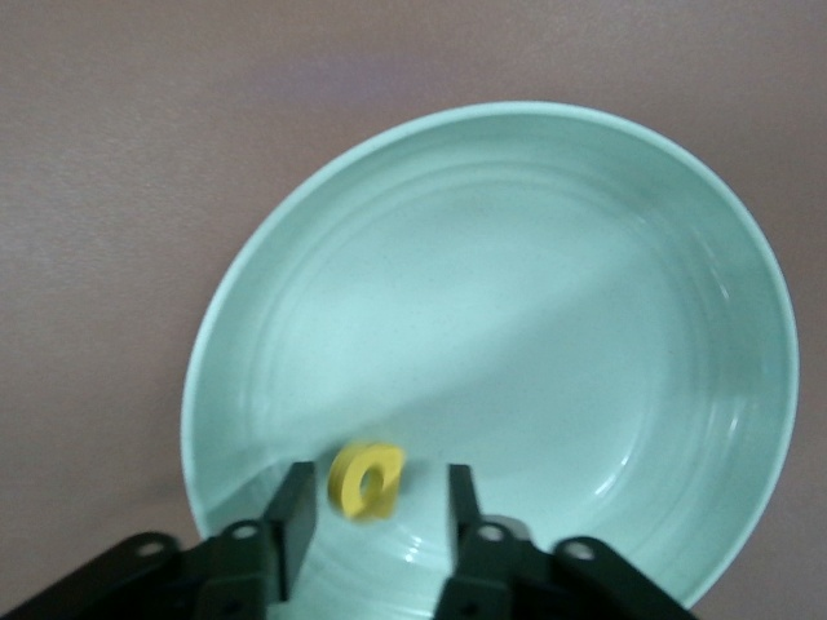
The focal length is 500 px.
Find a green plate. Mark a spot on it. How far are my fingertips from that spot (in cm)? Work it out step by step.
Where the fingertips would meet: at (383, 494), depth ≈ 16.4 cm
Green plate: at (517, 310), depth ≈ 17.0 cm
Forward = object depth - fingertip depth = 17.0 - 16.4 = 0.6 cm
Right of the fingertips ≈ 4.5 cm
Down from the fingertips ≈ -6.0 cm
Straight-line distance = sqrt(forward^2 + right^2 + down^2) = sqrt(0.6^2 + 4.5^2 + (-6.0)^2) = 7.5 cm
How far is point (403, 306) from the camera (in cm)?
16.4
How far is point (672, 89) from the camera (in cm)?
16.6
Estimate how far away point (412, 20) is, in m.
0.151
